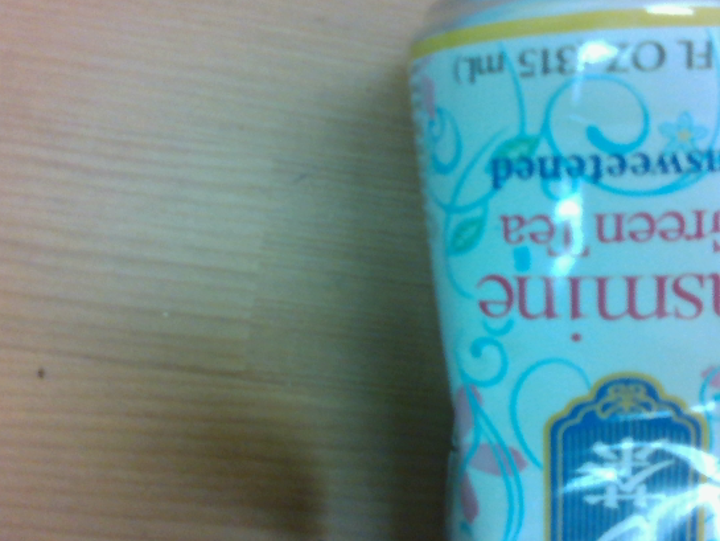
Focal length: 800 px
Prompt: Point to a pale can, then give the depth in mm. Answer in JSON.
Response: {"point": [599, 319], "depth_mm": 106}

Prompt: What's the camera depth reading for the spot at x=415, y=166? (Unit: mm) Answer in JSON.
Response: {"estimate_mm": 151}

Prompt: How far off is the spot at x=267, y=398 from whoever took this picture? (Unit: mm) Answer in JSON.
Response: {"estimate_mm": 152}

